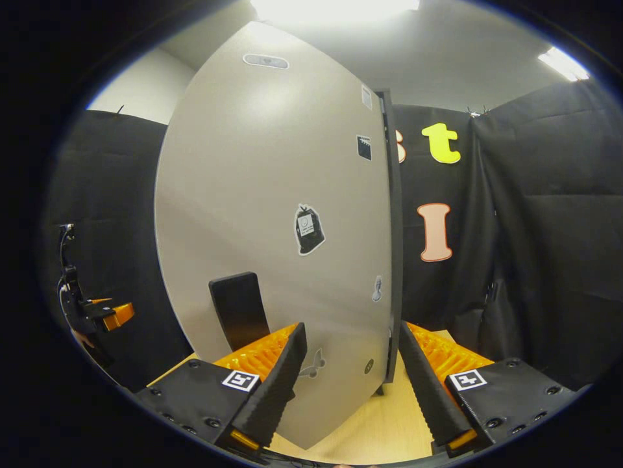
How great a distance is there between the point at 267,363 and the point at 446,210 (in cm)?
97.3

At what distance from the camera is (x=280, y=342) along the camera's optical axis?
12.1 cm

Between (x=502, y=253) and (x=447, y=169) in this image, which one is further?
(x=447, y=169)

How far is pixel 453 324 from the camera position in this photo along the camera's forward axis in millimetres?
800

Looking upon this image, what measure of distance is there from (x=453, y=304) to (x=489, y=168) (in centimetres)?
80.8

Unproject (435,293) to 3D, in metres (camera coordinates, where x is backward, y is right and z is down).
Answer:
(-0.822, 0.578, 0.326)

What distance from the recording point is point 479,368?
0.050 m

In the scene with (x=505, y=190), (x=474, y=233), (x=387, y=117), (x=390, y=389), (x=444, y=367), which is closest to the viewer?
(x=444, y=367)

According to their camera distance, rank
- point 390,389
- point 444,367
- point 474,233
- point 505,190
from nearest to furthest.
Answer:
1. point 444,367
2. point 390,389
3. point 505,190
4. point 474,233

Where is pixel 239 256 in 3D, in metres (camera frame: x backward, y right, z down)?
(-0.155, -0.057, 0.019)

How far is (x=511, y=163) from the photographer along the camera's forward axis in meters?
0.520

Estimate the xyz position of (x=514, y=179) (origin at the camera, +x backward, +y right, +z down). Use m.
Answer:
(-0.517, 0.813, -0.273)

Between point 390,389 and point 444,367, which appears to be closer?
point 444,367

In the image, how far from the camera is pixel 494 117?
0.557 m

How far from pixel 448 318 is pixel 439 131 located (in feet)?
3.642

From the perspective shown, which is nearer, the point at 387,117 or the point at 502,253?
the point at 387,117

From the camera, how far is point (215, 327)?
5.07 inches

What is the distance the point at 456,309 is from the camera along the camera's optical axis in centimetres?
79.0

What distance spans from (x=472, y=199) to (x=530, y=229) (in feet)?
1.166

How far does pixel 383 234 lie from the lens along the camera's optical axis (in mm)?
341

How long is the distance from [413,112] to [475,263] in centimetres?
94.3

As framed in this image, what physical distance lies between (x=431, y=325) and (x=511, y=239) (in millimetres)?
626

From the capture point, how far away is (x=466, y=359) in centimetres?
6.7
